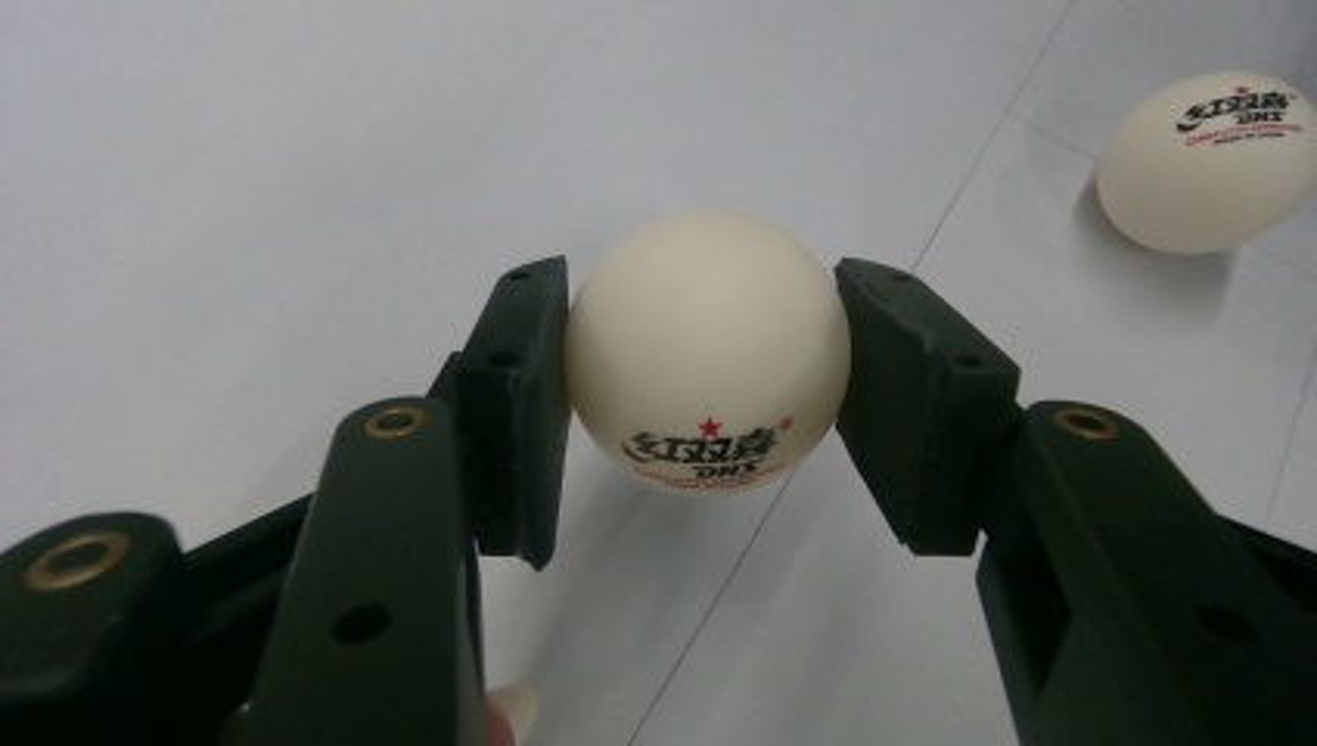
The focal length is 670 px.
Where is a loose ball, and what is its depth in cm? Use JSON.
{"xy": [1209, 160], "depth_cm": 14.0}
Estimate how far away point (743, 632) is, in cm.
12.7
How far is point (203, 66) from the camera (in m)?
0.167
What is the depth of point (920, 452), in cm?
8.1
